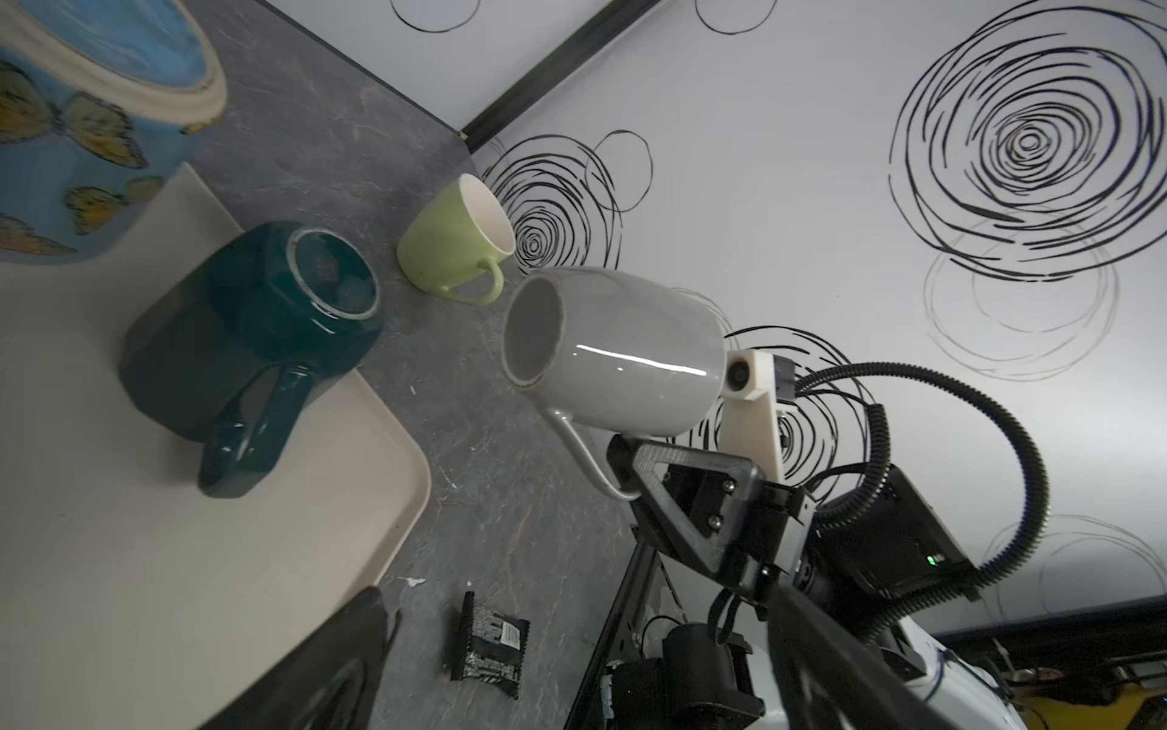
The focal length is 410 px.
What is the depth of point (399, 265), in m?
0.422
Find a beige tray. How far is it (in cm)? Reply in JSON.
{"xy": [164, 589], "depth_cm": 18.7}
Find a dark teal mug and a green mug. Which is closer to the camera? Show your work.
Dark teal mug: at (265, 325), depth ≈ 18.0 cm
Green mug: at (456, 244), depth ≈ 39.1 cm
Depths: 18.0 < 39.1
Closer: dark teal mug
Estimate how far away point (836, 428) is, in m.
0.616
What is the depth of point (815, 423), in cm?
62.5
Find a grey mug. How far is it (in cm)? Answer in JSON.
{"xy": [613, 348], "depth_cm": 18.3}
